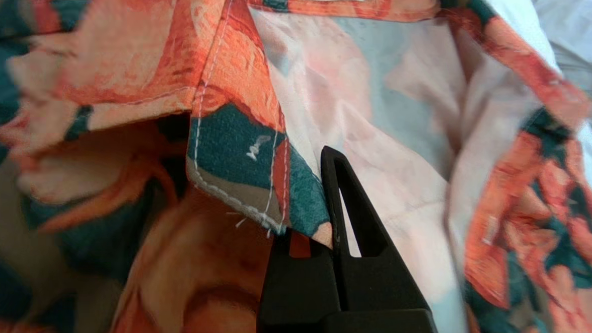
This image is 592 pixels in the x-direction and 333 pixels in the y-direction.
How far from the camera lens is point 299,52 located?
0.616ft

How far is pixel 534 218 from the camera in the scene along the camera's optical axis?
0.246 m

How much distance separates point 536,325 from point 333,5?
247 mm

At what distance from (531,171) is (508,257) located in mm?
62

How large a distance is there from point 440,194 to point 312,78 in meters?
0.105

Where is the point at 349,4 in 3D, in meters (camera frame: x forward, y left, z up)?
(0.212, -0.034, 0.105)

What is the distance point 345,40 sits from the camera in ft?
0.681

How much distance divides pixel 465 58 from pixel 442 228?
112mm

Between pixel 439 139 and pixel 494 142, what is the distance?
0.031m

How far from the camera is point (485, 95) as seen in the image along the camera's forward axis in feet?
0.665

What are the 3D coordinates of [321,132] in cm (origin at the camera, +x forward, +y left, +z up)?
(17.5, -1.3, 1.8)

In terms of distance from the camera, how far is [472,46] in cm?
20.9

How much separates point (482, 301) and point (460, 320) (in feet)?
0.057

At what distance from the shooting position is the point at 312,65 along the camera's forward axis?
0.625 feet

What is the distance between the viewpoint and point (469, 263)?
188 millimetres

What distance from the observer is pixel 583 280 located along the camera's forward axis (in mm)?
267

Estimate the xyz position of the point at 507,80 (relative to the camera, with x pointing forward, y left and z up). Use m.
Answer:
(0.196, -0.125, 0.051)

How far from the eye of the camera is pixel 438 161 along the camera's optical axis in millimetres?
210
